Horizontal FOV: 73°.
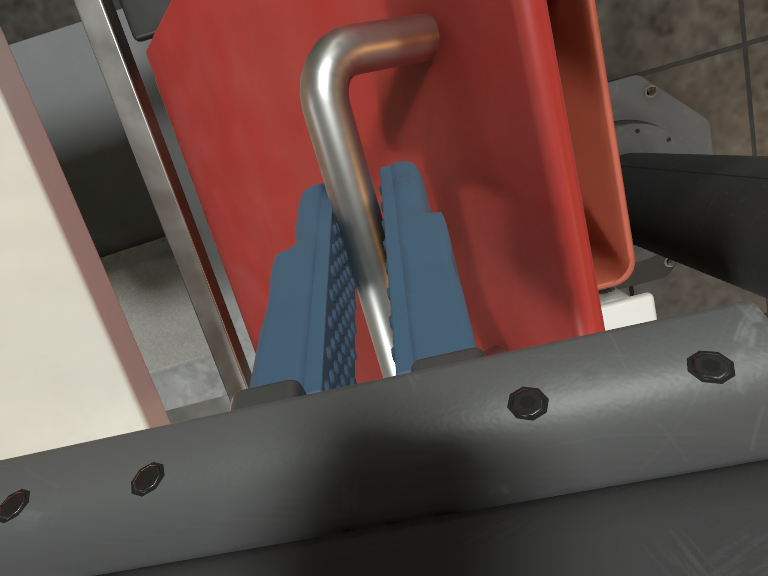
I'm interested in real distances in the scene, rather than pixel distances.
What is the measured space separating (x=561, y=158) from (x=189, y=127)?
296 millimetres

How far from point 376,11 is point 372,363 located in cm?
15.2

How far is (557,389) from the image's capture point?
6.3cm

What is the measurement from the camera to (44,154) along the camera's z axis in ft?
1.096

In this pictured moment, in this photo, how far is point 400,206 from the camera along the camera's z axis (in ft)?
0.415

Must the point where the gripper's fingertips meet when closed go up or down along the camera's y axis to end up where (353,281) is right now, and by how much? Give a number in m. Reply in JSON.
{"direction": "down", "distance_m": 0.023}

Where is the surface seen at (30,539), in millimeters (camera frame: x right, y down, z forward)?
(-46, 32, 67)

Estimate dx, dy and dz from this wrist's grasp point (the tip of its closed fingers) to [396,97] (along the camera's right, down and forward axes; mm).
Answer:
(9, -35, 11)

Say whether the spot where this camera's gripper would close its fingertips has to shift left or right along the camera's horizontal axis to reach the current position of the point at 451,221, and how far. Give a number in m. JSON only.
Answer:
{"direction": "right", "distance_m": 0.026}

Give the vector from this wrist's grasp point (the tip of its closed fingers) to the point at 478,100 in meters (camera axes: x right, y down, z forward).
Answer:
(0.030, -0.024, -0.016)

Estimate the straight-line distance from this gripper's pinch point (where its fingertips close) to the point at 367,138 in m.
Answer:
0.043

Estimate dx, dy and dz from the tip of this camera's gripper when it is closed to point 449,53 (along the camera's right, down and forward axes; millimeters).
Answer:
(22, -37, -14)

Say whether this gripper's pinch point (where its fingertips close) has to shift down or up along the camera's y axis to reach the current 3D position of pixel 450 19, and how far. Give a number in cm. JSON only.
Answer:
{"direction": "up", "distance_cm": 4.4}

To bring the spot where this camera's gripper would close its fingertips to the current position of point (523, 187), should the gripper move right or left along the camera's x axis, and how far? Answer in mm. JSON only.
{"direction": "right", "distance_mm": 41}

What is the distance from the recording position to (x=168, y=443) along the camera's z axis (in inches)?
2.88

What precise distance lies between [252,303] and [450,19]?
0.943ft

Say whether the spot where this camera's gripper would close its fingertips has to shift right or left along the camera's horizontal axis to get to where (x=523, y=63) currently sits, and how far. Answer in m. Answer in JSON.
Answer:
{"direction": "right", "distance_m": 0.038}

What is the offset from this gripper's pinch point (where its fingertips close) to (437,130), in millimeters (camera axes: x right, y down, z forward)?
(21, -21, 1)

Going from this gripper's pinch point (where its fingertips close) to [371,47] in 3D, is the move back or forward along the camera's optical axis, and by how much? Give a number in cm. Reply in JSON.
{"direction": "back", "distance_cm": 2.4}

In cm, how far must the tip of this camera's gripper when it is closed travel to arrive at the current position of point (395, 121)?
3.4
